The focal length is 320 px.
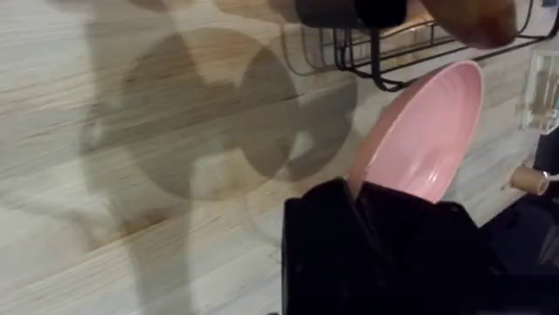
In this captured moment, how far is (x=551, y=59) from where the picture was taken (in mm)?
636

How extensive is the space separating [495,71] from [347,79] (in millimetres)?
374

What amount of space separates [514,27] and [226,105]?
0.819 feet

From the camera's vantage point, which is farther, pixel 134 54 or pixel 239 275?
pixel 239 275

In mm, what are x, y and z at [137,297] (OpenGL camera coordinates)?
(-152, -149, -348)

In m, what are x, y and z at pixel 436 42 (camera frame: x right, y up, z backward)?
(0.241, 0.178, -0.480)

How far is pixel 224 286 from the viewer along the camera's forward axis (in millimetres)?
408

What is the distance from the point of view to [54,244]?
28.8 centimetres

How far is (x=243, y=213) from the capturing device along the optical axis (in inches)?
15.28

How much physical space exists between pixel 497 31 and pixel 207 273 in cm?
36.2

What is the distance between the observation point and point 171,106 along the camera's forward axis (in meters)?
0.305

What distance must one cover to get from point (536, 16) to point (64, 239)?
2.777 ft

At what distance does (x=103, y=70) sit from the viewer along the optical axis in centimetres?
26.7

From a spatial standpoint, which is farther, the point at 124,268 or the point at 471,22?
the point at 124,268

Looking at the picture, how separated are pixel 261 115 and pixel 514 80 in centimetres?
58.1

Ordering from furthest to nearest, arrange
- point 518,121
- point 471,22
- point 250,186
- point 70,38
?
point 518,121 → point 250,186 → point 70,38 → point 471,22

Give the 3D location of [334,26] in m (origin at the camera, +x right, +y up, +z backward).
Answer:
(0.051, 0.118, -0.281)

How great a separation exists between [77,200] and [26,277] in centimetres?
8.1

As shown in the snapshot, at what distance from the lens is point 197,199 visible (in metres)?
0.350

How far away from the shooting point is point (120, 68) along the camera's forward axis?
27.3 centimetres

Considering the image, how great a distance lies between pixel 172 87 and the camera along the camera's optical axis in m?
0.300

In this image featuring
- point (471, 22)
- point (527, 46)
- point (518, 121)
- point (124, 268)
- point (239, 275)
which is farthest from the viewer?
point (518, 121)

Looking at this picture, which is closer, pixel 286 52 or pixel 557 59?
pixel 286 52
